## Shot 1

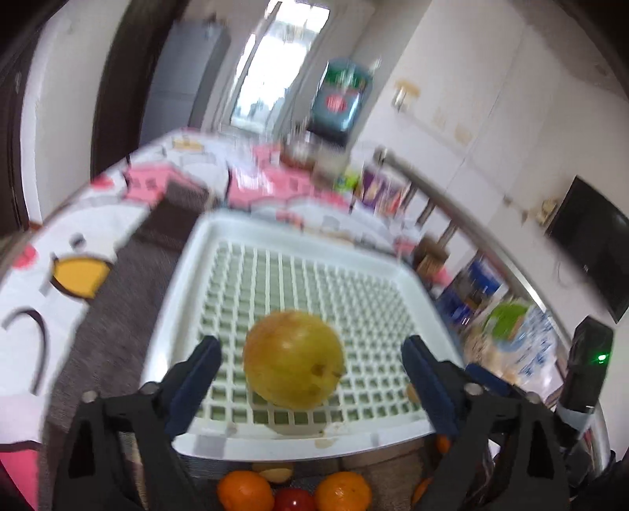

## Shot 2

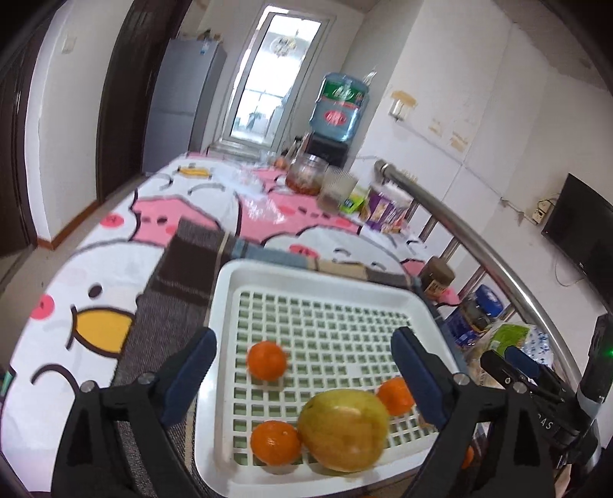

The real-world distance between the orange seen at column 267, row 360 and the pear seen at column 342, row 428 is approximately 89 mm.
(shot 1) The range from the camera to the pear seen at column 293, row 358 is 133 mm.
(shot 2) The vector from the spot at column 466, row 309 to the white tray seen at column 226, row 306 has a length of 361 mm.
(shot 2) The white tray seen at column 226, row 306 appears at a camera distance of 232 mm.
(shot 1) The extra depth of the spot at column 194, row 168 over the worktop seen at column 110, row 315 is 270 mm.
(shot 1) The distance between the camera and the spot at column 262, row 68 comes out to 2043 mm.
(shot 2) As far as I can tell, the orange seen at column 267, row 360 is 191 mm from the camera.
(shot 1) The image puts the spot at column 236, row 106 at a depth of 2346 mm.
